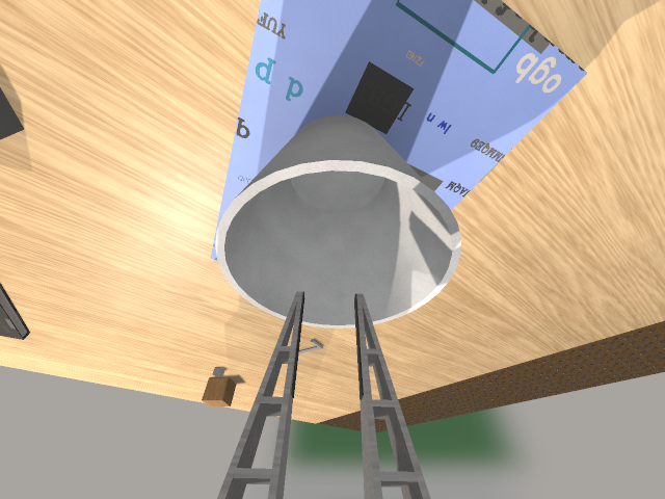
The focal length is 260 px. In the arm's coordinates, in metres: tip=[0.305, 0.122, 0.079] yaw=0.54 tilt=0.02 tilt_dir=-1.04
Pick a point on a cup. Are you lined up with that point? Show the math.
Cup: at (338, 229)
Spot straight below the gripper: (331, 208)
Gap right in the image ≈ 0.004 m
Gap up in the image ≈ -0.006 m
Image right, in the arm's axes = (cos(yaw), sin(yaw)) = (cos(0.54), sin(0.54)) = (0.858, 0.514)
Image up, in the arm's axes = (-sin(yaw), cos(yaw)) = (-0.514, 0.858)
Move = gap right * image right + gap up * image up = 0.004 * (0.858, 0.514) + (-0.006) * (-0.514, 0.858) = (0.007, -0.003) m
Goal = tip + move = (0.305, 0.122) + (0.007, -0.003) = (0.312, 0.119) m
Length of the move = sqrt(0.007^2 + (-0.003)^2) = 0.008 m
Lined up (within 0.02 m)? 0.008 < 0.02, so yes
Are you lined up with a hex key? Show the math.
Hex key: at (312, 348)
Spot straight below the gripper: (331, 208)
Gap right in the image ≈ -0.016 m
Gap up in the image ≈ -0.238 m
Image right, in the arm's axes = (cos(yaw), sin(yaw)) = (cos(0.54), sin(0.54)) = (0.858, 0.514)
Image up, in the arm's axes = (-sin(yaw), cos(yaw)) = (-0.514, 0.858)
Move = gap right * image right + gap up * image up = -0.016 * (0.858, 0.514) + (-0.238) * (-0.514, 0.858) = (0.109, -0.212) m
Goal = tip + move = (0.305, 0.122) + (0.109, -0.212) = (0.414, -0.090) m
Length of the move = sqrt(0.109^2 + (-0.212)^2) = 0.238 m
Lined up (within 0.02 m)? 0.238 >= 0.02, so no
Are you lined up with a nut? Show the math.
Nut: at (218, 371)
Spot straight below the gripper: (331, 208)
Gap right in the image ≈ -0.160 m
Gap up in the image ≈ -0.321 m
Image right, in the arm's axes = (cos(yaw), sin(yaw)) = (cos(0.54), sin(0.54)) = (0.858, 0.514)
Image up, in the arm's axes = (-sin(yaw), cos(yaw)) = (-0.514, 0.858)
Move = gap right * image right + gap up * image up = -0.160 * (0.858, 0.514) + (-0.321) * (-0.514, 0.858) = (0.028, -0.358) m
Goal = tip + move = (0.305, 0.122) + (0.028, -0.358) = (0.333, -0.236) m
Length of the move = sqrt(0.028^2 + (-0.358)^2) = 0.359 m
Lined up (within 0.02 m)? 0.359 >= 0.02, so no
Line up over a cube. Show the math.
Cube: at (219, 392)
Spot straight below the gripper: (331, 208)
Gap right in the image ≈ -0.165 m
Gap up in the image ≈ -0.367 m
Image right, in the arm's axes = (cos(yaw), sin(yaw)) = (cos(0.54), sin(0.54)) = (0.858, 0.514)
Image up, in the arm's axes = (-sin(yaw), cos(yaw)) = (-0.514, 0.858)
Move = gap right * image right + gap up * image up = -0.165 * (0.858, 0.514) + (-0.367) * (-0.514, 0.858) = (0.047, -0.400) m
Goal = tip + move = (0.305, 0.122) + (0.047, -0.400) = (0.352, -0.278) m
Length of the move = sqrt(0.047^2 + (-0.400)^2) = 0.403 m
Lined up before moving (within 0.02 m)? 0.403 >= 0.02, so no
